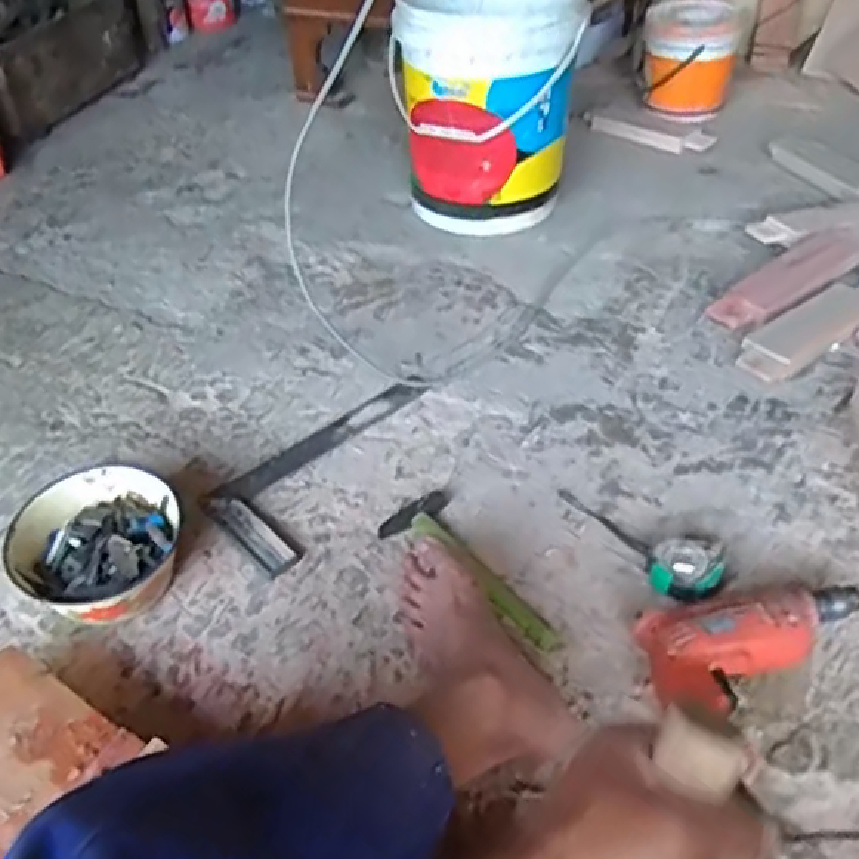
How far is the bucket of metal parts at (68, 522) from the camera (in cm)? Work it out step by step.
Endpoints: (2, 544), (177, 544)
True size ~ 19.3 cm
Apparent size = 177 - 2 = 175 px
Focal length ~ 840 px
Depth = focal length * true size / apparent size = 840 * 19.3 / 175 = 92.6 cm
